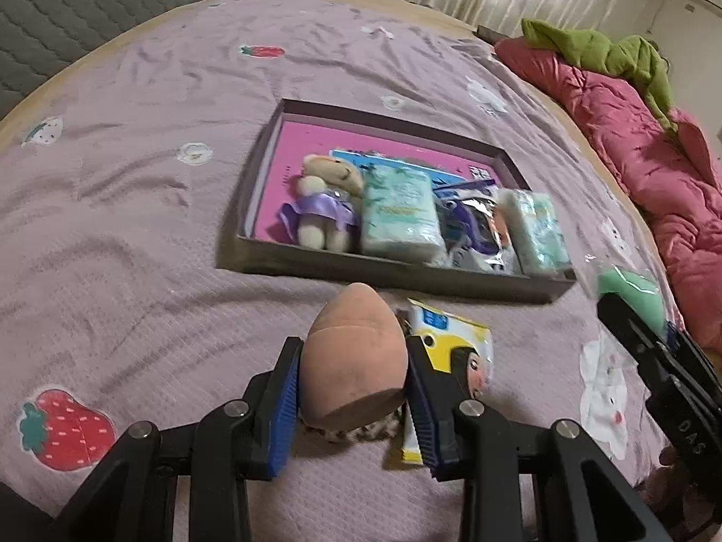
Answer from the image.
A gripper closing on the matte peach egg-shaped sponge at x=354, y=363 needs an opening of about 0.03 m.
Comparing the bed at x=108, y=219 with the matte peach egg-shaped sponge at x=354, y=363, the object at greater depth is the bed.
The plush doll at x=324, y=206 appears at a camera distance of 0.23 m.
